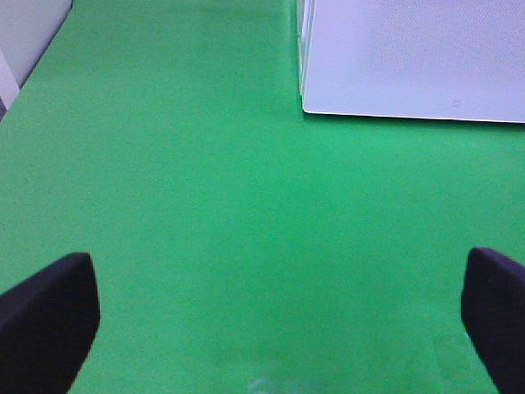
Question: What's the approach distance from the fingertips to the green cloth at (221, 196) in centimeters? Tell me briefly.
Answer: 30.6 cm forward.

Question: Is the green cloth at (221, 196) leftward or rightward of the gripper? Answer in a sentence.
Answer: I'm going with left.

